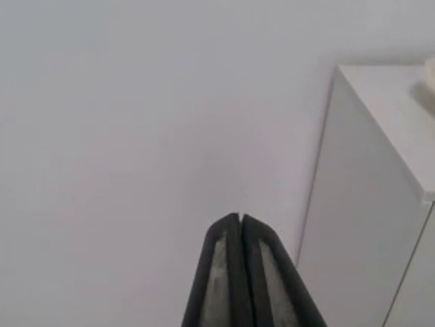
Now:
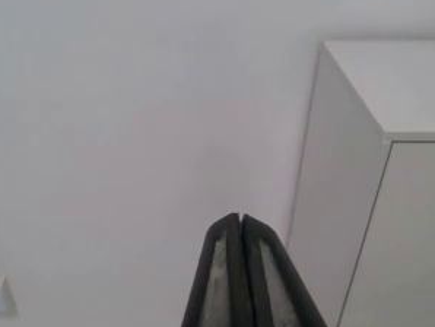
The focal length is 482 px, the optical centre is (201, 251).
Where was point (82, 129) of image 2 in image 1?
[64, 160]
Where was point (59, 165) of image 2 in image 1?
[39, 199]
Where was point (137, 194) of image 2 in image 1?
[127, 230]
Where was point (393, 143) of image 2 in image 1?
[434, 204]
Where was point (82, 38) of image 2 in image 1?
[63, 60]
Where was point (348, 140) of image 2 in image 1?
[370, 186]
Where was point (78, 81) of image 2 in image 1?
[58, 107]
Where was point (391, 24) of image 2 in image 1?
[416, 46]
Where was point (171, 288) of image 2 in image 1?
[165, 326]
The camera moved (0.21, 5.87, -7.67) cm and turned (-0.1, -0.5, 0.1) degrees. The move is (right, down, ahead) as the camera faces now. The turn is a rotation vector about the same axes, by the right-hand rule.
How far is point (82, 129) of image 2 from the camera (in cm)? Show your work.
Match in image 1: (64, 160)
Lens distortion: small
Corrected for the turn = (64, 160) rotated by (0.1, 0.5, -0.1) degrees = (68, 160)
Disparity in y = 160 - 129 = 31 px
Pixels from centre = 160 - 251 = -91 px
Depth = (focal length · move down - pixels from centre · move ahead) / disparity = (482 · 5.87 - (-91) · (-7.67)) / 31 = (2829.34 - 697.97) / 31 = 2131.37 / 31 = 68.8 cm
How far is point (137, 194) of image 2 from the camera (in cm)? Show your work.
Match in image 1: (127, 230)
Lens distortion: small
Corrected for the turn = (127, 230) rotated by (0.1, 0.5, -0.1) degrees = (131, 229)
Disparity in y = 229 - 194 = 35 px
Pixels from centre = 229 - 251 = -22 px
Depth = (focal length · move down - pixels from centre · move ahead) / disparity = (482 · 5.87 - (-22) · (-7.67)) / 35 = (2829.34 - 168.74) / 35 = 2660.6 / 35 = 76.0 cm
